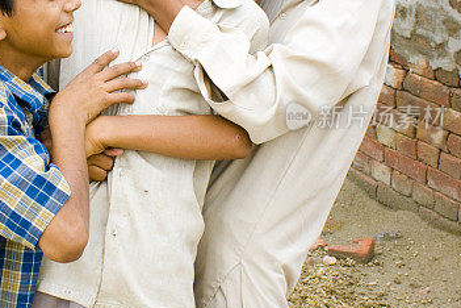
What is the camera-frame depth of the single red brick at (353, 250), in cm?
390.0
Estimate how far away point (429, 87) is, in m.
3.836
